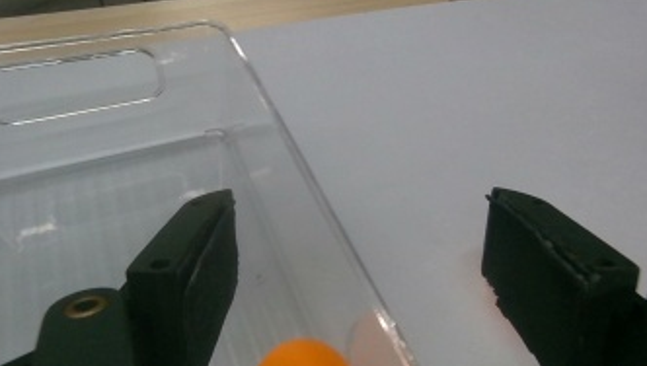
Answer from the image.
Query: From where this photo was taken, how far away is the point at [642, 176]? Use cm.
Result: 30.2
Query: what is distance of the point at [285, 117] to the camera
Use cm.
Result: 29.3
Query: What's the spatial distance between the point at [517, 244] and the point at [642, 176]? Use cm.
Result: 28.7
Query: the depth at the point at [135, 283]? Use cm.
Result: 6.7
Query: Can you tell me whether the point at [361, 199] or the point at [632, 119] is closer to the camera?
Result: point at [361, 199]
